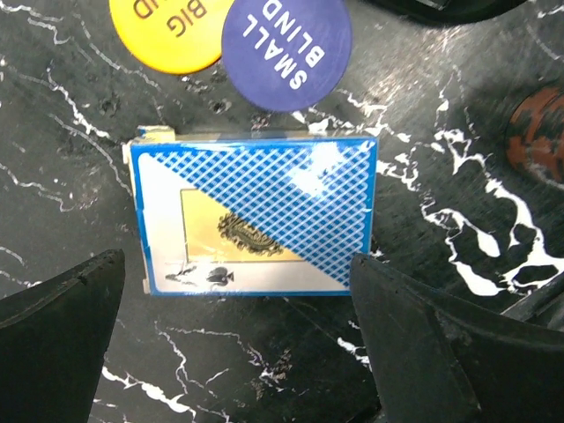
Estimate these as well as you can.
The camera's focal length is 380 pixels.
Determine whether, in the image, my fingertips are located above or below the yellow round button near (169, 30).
below

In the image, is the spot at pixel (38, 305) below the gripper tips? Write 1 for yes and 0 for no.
1

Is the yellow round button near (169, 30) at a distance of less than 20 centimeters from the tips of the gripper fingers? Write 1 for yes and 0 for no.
1

